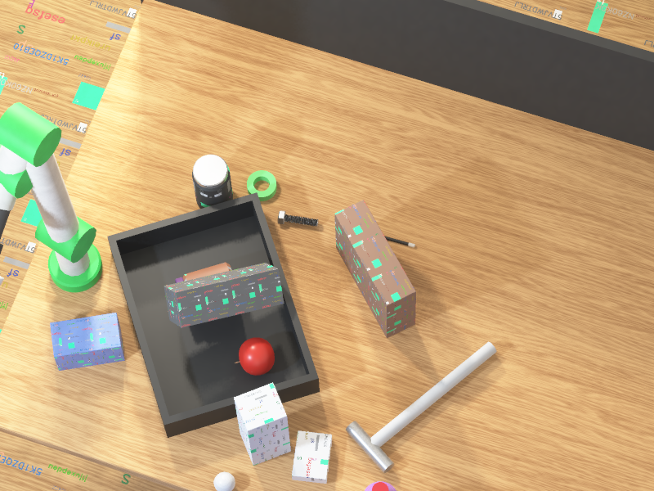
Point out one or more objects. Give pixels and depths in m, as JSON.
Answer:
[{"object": "box", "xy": [87, 341], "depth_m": 4.573}]

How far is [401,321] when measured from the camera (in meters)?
4.60

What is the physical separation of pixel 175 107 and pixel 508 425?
0.93 m

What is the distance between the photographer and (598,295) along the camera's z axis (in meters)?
4.67

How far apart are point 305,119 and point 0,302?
1.05 meters

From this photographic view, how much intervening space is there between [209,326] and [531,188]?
688 mm

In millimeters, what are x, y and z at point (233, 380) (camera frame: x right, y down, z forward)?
(-178, 257, 4614)

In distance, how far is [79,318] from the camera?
15.064ft

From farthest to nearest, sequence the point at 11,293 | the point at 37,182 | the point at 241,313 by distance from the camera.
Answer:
the point at 11,293 → the point at 241,313 → the point at 37,182

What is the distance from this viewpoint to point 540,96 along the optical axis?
4.75m

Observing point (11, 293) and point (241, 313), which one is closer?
point (241, 313)

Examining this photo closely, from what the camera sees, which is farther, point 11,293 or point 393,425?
point 11,293

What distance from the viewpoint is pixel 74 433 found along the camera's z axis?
458.3 centimetres

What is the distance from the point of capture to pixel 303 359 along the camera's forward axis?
4.58m

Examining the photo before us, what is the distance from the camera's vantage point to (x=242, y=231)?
473.5 centimetres

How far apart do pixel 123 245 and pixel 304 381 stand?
18.05 inches

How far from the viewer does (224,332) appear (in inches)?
183.19

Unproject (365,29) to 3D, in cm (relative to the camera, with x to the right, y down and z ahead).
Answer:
(7.4, -42.1, 474.1)
